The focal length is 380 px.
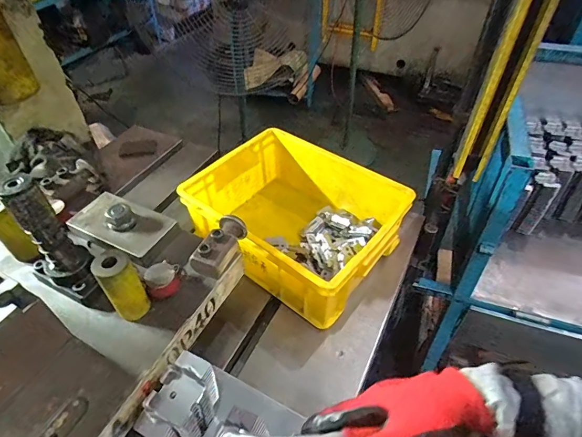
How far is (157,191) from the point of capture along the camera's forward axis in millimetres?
878

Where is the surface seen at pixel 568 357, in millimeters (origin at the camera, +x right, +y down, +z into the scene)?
(692, 347, 944)

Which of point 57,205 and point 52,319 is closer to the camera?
point 52,319

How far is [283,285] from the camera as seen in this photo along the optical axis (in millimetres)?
617

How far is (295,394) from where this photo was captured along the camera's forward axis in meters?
0.534

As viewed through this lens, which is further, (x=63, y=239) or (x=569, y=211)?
(x=569, y=211)

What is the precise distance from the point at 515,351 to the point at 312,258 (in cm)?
72.7

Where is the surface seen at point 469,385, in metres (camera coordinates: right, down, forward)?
(0.159, 0.149, 0.337)

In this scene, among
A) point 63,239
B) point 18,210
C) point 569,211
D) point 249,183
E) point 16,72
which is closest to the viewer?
point 16,72

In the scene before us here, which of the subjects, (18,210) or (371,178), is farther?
(371,178)

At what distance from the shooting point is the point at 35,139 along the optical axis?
0.804m

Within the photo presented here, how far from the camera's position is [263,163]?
0.828 meters

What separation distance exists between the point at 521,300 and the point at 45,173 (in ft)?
3.803

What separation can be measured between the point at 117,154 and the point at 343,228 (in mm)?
634

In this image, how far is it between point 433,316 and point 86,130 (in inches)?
56.47

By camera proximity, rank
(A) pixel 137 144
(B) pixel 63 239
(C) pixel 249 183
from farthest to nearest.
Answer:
1. (A) pixel 137 144
2. (C) pixel 249 183
3. (B) pixel 63 239

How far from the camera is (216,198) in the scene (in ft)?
2.455

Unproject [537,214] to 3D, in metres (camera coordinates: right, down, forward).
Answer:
(0.708, -0.013, 1.090)

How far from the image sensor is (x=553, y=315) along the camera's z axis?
944mm

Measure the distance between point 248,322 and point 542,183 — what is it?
93.3 centimetres

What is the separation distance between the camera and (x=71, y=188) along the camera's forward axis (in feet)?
2.055

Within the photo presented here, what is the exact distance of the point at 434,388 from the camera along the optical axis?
1.139 ft

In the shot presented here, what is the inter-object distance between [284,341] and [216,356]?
0.356 feet
